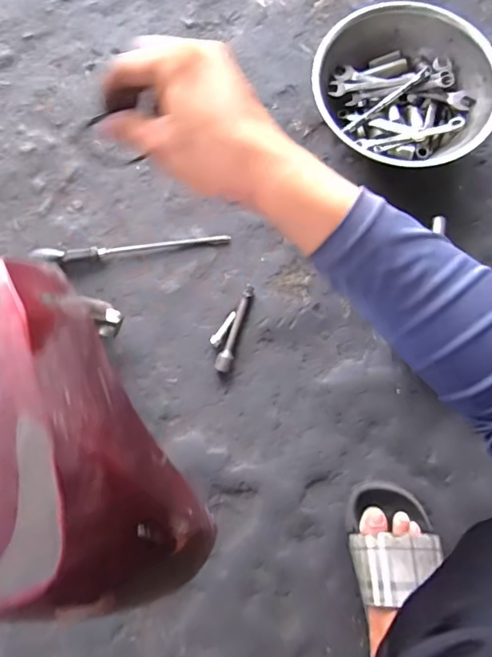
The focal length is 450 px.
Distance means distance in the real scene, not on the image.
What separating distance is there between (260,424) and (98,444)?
38.2 cm

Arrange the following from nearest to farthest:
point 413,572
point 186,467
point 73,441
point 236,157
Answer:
point 236,157 < point 73,441 < point 413,572 < point 186,467

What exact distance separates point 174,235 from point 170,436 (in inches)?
11.62

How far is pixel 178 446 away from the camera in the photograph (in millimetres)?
653

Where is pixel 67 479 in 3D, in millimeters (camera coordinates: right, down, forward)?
(-105, 87, 270)

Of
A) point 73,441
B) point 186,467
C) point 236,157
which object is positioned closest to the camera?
point 236,157

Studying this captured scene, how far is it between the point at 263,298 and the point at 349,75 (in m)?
0.369

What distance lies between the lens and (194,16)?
71.3 centimetres

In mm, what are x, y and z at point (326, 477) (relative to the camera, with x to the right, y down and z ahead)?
(110, 204, 653)

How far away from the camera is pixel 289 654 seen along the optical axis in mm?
628

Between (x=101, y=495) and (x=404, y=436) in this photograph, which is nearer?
(x=101, y=495)

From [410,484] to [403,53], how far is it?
0.643m

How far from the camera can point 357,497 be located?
62.3 cm

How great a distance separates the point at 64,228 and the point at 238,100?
0.513 meters

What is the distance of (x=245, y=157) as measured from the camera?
24.6 centimetres

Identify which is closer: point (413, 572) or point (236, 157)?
point (236, 157)

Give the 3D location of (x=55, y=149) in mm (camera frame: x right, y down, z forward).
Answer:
(-304, -286, 692)

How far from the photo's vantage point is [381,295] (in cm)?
27.6

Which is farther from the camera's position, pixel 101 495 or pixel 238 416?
pixel 238 416

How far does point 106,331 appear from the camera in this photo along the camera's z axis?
0.607 m

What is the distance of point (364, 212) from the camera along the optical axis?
0.258m

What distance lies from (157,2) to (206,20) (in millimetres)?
91

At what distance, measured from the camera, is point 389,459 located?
2.151 ft
